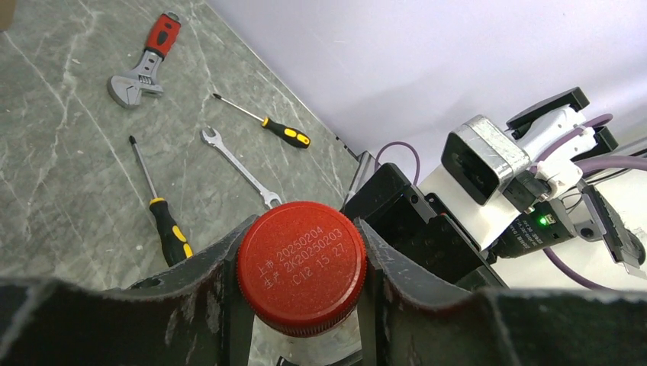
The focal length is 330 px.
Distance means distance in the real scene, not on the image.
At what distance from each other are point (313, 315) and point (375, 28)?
0.681 m

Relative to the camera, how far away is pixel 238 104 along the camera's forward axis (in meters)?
0.599

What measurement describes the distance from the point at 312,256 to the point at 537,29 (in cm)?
68.6

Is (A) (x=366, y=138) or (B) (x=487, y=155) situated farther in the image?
(A) (x=366, y=138)

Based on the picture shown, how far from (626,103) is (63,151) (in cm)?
90.1

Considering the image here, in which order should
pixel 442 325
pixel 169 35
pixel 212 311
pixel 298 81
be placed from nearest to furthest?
1. pixel 442 325
2. pixel 212 311
3. pixel 169 35
4. pixel 298 81

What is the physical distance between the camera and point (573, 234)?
240mm

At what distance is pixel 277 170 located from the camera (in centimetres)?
58.9

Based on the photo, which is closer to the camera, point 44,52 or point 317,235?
point 317,235

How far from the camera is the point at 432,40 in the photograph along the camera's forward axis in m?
0.644

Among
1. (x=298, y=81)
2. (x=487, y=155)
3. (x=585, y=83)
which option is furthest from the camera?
(x=298, y=81)

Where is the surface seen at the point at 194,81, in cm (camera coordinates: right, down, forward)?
(-21.7, -17.6, 55.3)

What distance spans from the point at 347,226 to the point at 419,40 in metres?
0.647

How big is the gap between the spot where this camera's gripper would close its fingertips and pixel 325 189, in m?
0.509

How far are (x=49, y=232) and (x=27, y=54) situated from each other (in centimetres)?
22.9

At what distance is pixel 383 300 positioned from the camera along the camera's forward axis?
0.264 feet

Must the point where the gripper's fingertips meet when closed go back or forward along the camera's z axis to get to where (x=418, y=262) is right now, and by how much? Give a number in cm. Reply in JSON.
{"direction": "forward", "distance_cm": 6.9}

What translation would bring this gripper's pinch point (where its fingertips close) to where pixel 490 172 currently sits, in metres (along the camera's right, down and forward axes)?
(0.101, -0.024, 0.036)

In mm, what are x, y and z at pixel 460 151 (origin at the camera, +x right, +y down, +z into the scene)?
(83, -20, 198)

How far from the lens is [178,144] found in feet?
1.555

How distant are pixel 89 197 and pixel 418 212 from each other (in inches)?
13.91

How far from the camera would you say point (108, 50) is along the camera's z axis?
1.538 feet

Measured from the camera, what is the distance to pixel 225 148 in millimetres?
524

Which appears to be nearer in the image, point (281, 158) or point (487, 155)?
point (487, 155)

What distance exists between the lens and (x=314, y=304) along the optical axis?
9.4 cm

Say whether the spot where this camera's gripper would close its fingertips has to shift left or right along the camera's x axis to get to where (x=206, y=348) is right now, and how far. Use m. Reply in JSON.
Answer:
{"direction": "left", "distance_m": 0.021}

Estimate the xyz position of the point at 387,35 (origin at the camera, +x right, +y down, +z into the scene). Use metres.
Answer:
(0.132, -0.303, 0.664)
